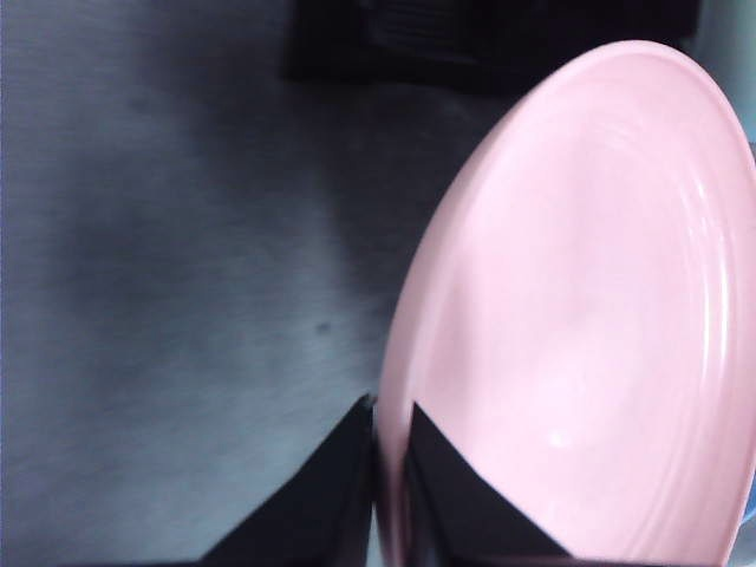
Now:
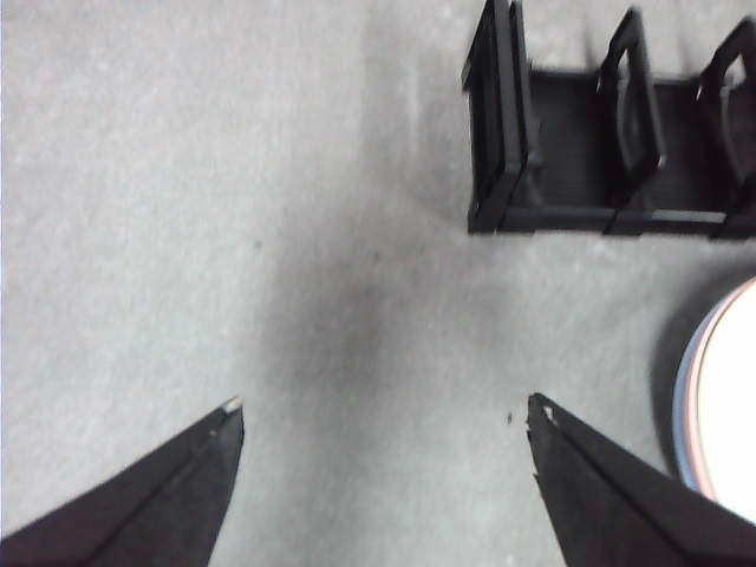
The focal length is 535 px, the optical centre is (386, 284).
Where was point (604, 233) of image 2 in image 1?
[460, 87]
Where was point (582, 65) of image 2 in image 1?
out of view
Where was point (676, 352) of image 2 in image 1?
hidden
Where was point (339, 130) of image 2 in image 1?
out of view
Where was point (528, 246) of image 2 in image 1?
[364, 99]
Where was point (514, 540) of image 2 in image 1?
hidden
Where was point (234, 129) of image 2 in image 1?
out of view
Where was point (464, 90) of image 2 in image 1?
out of view
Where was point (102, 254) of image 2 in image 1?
out of view
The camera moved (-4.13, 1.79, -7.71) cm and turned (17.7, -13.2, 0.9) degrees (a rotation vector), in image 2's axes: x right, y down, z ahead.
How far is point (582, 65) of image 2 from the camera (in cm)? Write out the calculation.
In image 1: out of view, so can't triangulate
Depth by eye ≈ 39.7 cm
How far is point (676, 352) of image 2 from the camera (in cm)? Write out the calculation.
In image 1: hidden, so can't triangulate
Depth by eye ≈ 33.2 cm
